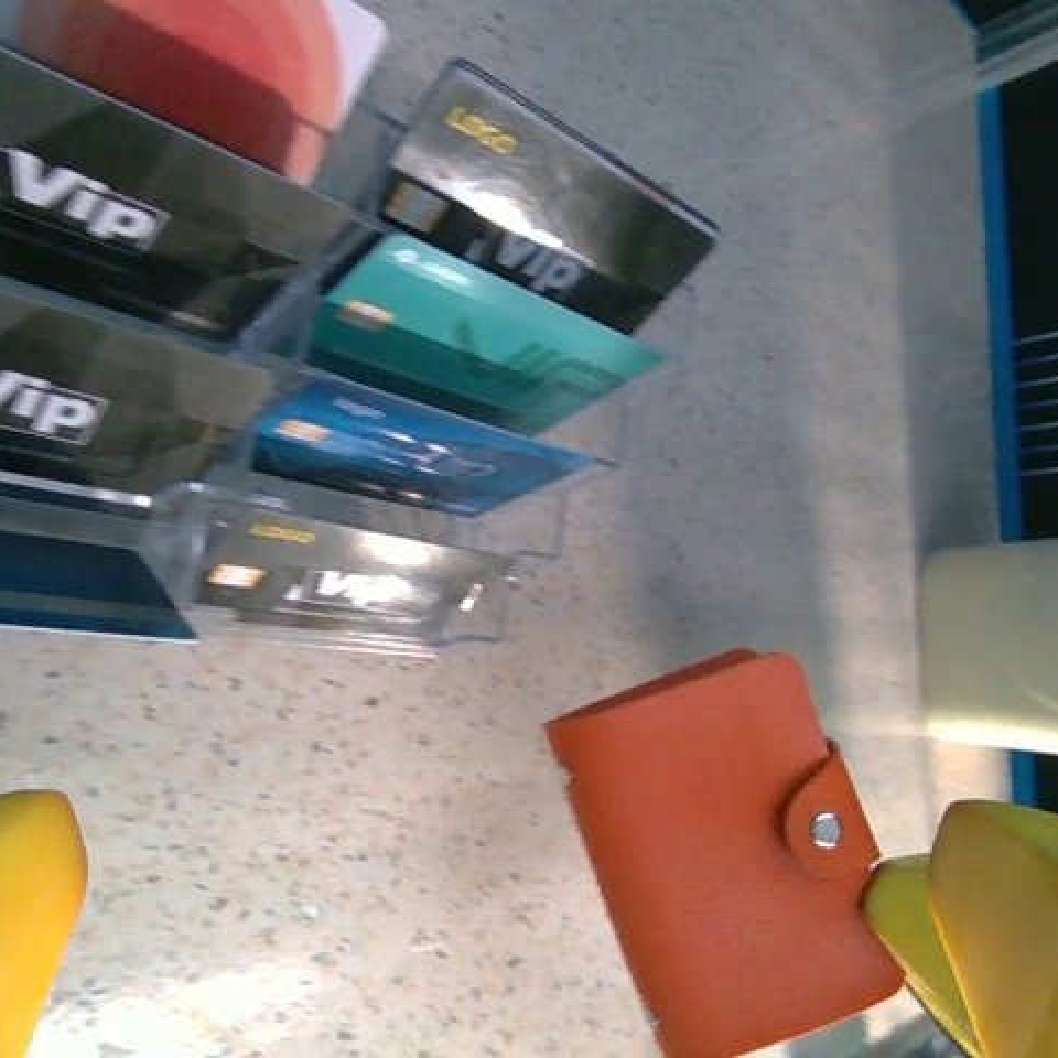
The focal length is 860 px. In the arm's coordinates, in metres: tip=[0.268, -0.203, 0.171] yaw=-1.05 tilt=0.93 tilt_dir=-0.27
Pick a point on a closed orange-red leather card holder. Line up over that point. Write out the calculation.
Closed orange-red leather card holder: at (726, 849)
Going straight down, the gripper lands at: (60, 728)
Error right in the picture ~ 0.149 m
Error up in the picture ~ -0.036 m
Picture right, in the arm's axes = (cos(yaw), sin(yaw)) = (cos(-1.05), sin(-1.05)) = (0.498, -0.867)
Picture up, in the arm's axes = (-sin(yaw), cos(yaw)) = (0.867, 0.498)
Move = error right * picture right + error up * picture up = 0.149 * (0.498, -0.867) + (-0.036) * (0.867, 0.498) = (0.043, -0.147) m
Goal = tip + move = (0.268, -0.203) + (0.043, -0.147) = (0.311, -0.350) m
Distance to move = sqrt(0.043**2 + (-0.147)**2) = 0.153 m
Lined up before moving (within 0.02 m)? 0.153 >= 0.02, so no
